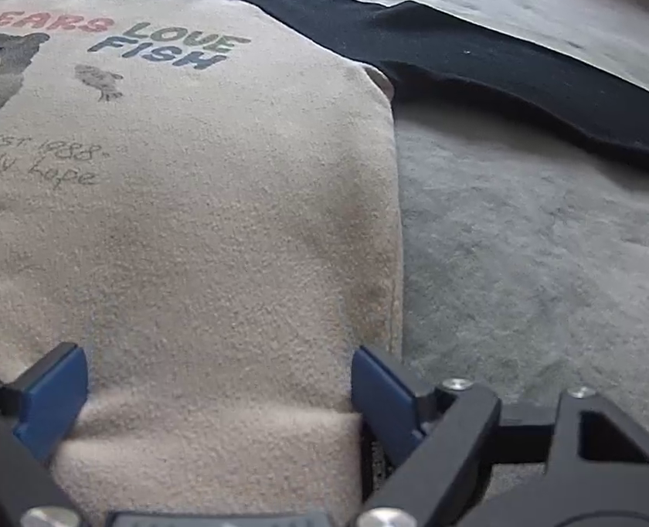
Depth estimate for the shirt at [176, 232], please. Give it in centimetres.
About 19.3 cm.
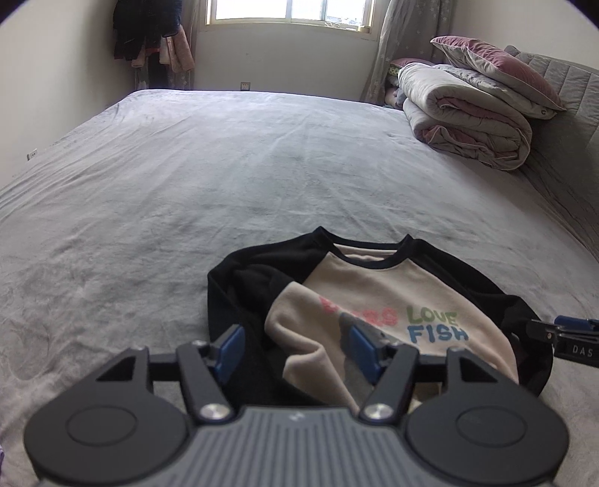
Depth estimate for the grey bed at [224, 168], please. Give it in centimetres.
About 56.3 cm.
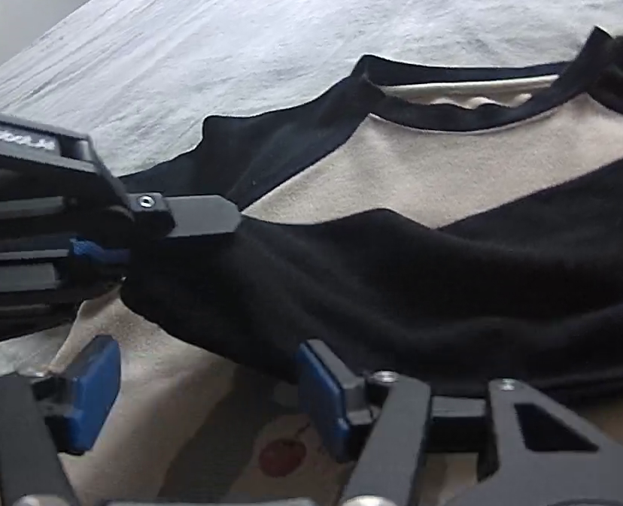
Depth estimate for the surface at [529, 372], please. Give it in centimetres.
About 17.0 cm.
